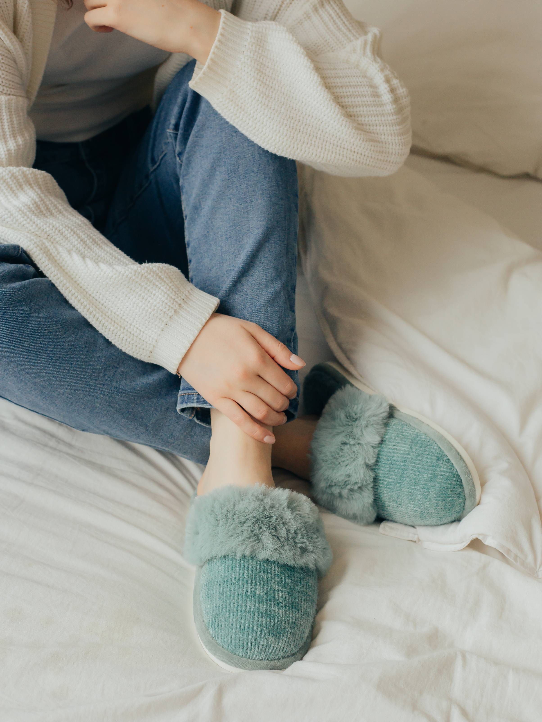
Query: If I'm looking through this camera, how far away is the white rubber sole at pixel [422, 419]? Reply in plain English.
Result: Along the camera's viewing axis, the white rubber sole at pixel [422, 419] is 72.1 cm out.
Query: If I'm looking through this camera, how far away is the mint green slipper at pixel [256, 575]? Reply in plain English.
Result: Along the camera's viewing axis, the mint green slipper at pixel [256, 575] is 60.8 cm out.
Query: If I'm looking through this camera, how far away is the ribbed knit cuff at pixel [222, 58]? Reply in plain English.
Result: Along the camera's viewing axis, the ribbed knit cuff at pixel [222, 58] is 69.0 cm out.
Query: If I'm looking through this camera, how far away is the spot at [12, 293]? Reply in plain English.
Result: Along the camera's viewing axis, the spot at [12, 293] is 64.4 cm out.
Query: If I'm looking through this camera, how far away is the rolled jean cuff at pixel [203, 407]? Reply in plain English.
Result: Along the camera's viewing axis, the rolled jean cuff at pixel [203, 407] is 69.5 cm out.
